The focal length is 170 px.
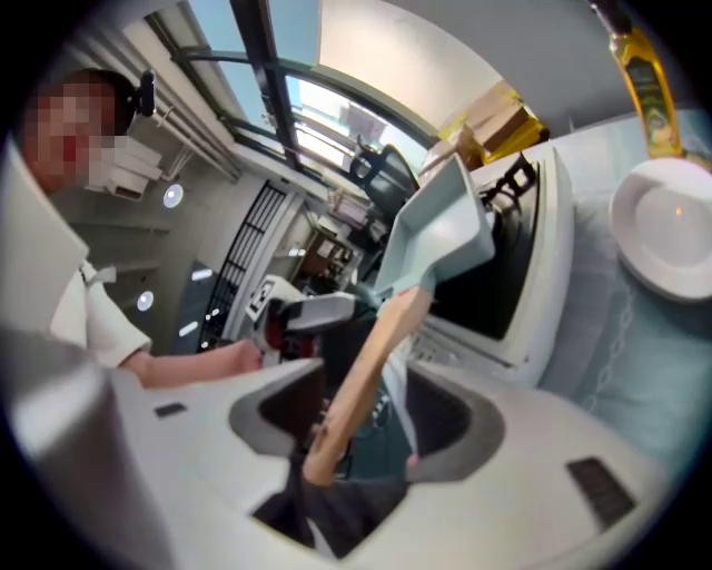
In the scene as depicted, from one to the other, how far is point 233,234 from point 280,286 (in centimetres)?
522.4

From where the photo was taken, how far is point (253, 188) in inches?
151.01

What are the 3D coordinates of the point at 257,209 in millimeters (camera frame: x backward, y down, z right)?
(-3965, -1993, -2825)

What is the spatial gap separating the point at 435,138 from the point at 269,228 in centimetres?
422.3

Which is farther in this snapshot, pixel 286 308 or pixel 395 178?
pixel 395 178

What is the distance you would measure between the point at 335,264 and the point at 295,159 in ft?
15.21

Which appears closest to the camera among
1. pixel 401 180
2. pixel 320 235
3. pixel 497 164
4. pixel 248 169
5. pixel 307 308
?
pixel 307 308

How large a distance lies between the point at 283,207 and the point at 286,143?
2079mm

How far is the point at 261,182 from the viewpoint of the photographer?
3860 mm

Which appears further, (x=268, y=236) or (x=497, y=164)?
(x=268, y=236)

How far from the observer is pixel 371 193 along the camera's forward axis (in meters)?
0.94

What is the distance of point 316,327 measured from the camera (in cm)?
16.6

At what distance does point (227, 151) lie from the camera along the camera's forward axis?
2.74 meters

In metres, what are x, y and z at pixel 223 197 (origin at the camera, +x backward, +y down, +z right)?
(-3.662, -2.407, -3.895)

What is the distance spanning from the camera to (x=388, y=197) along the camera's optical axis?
85.0 centimetres

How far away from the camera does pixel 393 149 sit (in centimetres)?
54.5

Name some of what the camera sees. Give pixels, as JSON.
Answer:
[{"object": "stove", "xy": [523, 278]}]

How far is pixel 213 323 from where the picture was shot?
14.151 feet
